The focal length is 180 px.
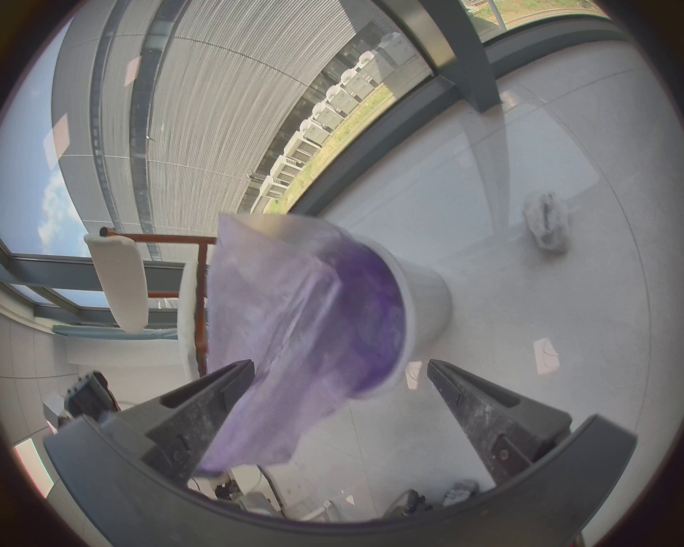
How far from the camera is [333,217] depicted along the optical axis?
0.63 metres

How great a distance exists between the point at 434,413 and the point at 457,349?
17.3 cm

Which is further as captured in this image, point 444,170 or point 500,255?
point 444,170

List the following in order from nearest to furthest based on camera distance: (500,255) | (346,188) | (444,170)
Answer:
1. (500,255)
2. (444,170)
3. (346,188)

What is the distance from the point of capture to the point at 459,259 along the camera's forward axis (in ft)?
1.10

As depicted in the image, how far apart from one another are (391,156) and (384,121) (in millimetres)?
101

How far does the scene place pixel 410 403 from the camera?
389 mm

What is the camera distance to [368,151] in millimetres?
452

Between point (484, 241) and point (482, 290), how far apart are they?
0.09m

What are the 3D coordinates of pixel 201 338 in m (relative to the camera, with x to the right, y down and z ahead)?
(-0.307, 0.141, 0.337)

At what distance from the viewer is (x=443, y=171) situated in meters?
0.35

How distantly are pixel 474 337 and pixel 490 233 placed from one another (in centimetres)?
20.5

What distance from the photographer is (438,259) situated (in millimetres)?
371

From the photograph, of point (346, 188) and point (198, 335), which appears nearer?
point (198, 335)

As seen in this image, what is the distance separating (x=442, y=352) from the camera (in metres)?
0.35

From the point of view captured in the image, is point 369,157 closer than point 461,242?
No

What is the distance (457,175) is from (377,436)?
2.415 feet

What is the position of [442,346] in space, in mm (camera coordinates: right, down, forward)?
(219, 154, 352)

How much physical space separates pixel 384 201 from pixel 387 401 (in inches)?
21.53

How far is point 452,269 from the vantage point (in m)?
0.35

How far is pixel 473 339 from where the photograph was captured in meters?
0.31

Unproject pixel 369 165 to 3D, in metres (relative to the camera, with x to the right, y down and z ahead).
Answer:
(0.086, -0.324, 0.498)

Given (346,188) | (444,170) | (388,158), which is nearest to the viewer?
(444,170)
